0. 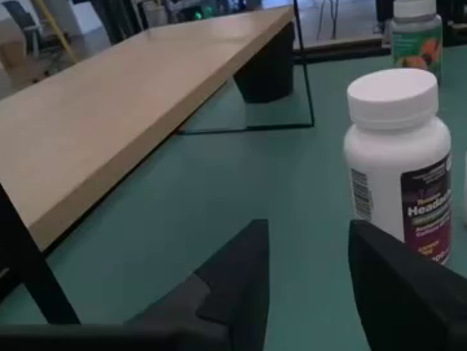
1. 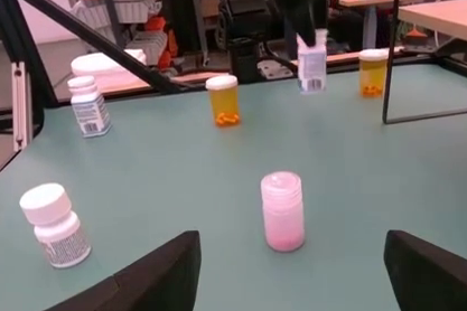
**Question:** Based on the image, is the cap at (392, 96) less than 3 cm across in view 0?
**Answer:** No.

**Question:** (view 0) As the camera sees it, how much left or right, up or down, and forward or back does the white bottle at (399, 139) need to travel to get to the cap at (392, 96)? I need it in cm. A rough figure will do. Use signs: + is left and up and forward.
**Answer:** 0, 2, 0

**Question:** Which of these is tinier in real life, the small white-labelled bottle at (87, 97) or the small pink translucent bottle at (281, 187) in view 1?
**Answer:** small pink translucent bottle

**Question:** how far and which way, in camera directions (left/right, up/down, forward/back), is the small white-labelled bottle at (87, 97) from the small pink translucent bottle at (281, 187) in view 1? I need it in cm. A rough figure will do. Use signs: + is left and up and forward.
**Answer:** 27, 13, 25

